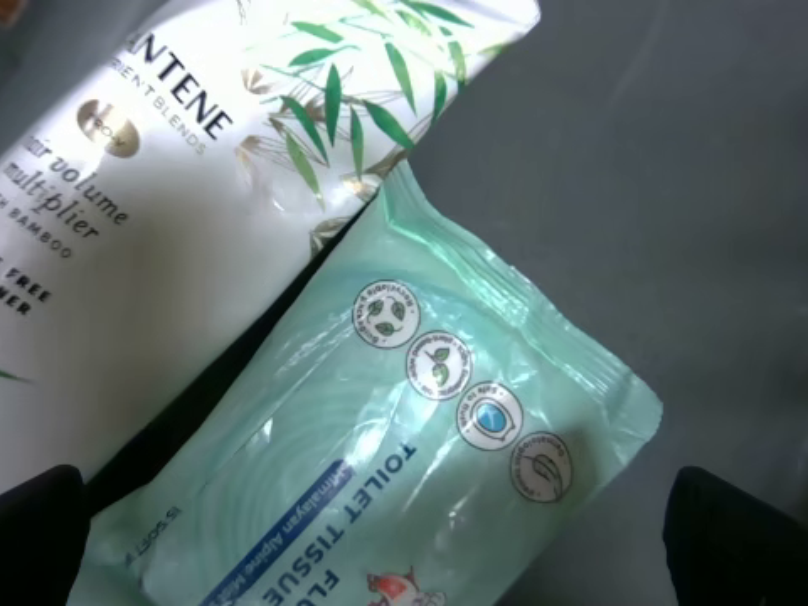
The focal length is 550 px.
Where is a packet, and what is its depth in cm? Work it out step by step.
Pixel: (143, 221)
Opposite edges: (29, 133), (231, 339)
Size in the image = sqrt((231 - 29)**2 + (339 - 133)**2) = 289 px
Physical size ~ 5.3 cm
Depth = focal length * physical size / size in the image = 550 * 5.3 / 289 = 10.1 cm
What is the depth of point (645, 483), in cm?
13.1
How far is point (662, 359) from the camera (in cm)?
13.3
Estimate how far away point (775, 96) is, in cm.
13.8
